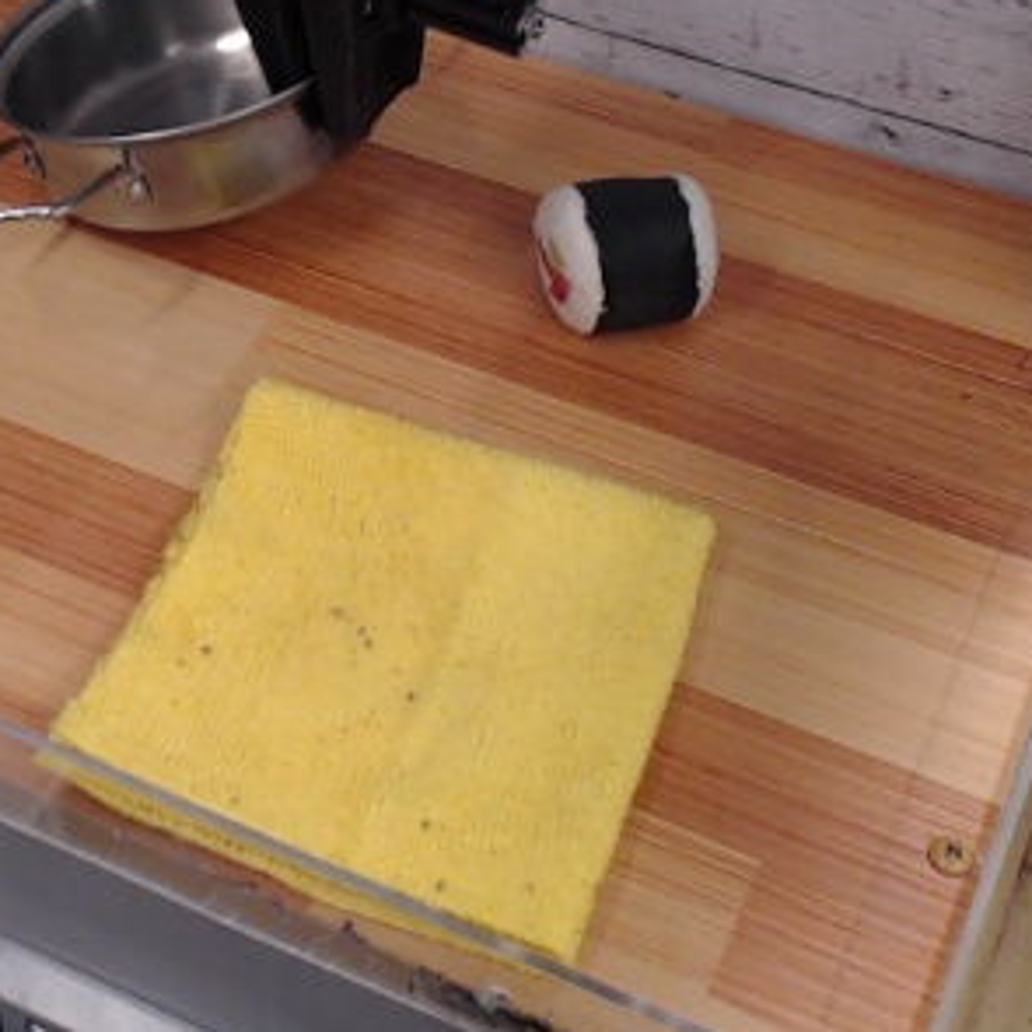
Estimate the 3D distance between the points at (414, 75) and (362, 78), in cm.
3.0
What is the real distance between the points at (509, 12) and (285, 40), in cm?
5.9
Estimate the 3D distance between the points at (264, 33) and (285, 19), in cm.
0.7
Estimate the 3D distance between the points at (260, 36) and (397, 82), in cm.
3.4
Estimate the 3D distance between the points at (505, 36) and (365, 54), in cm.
3.3
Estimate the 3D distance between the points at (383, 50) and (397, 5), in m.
0.010
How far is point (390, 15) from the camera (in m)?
0.449
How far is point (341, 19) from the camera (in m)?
0.446
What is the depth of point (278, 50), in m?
0.470
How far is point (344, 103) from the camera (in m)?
0.469
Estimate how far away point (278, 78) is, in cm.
47.8
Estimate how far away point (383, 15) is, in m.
0.446
